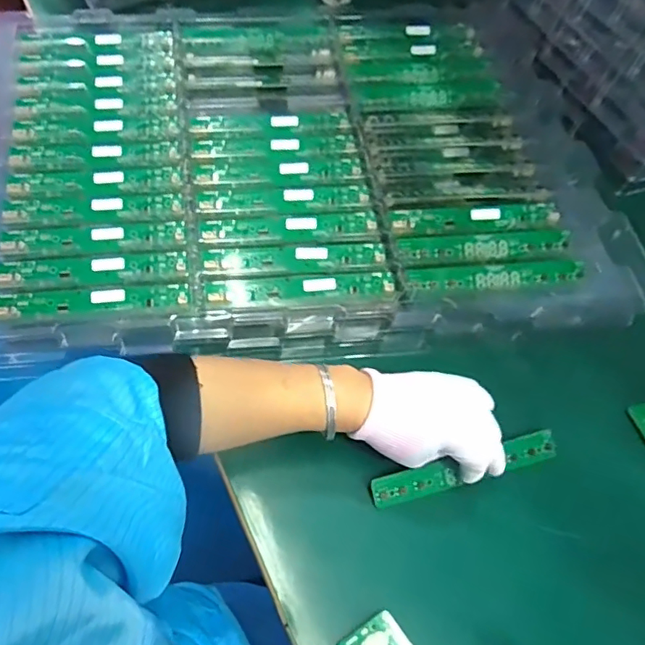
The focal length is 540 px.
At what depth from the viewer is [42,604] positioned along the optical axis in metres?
0.172

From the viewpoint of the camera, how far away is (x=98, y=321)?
0.466 metres

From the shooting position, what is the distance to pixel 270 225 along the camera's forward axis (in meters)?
0.555

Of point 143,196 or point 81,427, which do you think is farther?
point 143,196

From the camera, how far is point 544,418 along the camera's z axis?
1.814 feet

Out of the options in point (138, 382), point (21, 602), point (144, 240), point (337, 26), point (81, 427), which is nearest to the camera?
point (21, 602)

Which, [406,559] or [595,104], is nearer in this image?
[406,559]

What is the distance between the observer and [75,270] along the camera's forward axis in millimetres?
486

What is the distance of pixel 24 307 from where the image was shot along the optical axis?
454mm

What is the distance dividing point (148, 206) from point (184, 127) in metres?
0.116

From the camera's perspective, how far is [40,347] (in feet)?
1.477

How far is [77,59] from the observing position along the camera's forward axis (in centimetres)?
63.3

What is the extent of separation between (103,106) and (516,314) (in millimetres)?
487

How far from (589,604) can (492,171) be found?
433mm

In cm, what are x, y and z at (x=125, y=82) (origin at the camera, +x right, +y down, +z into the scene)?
(-23.0, -27.3, 62.5)

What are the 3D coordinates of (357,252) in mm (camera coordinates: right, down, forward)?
(29, -65, 550)

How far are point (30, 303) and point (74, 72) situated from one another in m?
0.314

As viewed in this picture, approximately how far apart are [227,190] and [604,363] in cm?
40.5

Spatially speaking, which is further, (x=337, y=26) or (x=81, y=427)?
(x=337, y=26)

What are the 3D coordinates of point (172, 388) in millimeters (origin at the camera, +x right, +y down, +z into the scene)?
(-140, 62, 482)

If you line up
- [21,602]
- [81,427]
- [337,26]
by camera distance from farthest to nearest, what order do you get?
[337,26]
[81,427]
[21,602]

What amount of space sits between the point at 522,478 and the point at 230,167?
41.7cm

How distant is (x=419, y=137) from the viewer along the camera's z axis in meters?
0.663
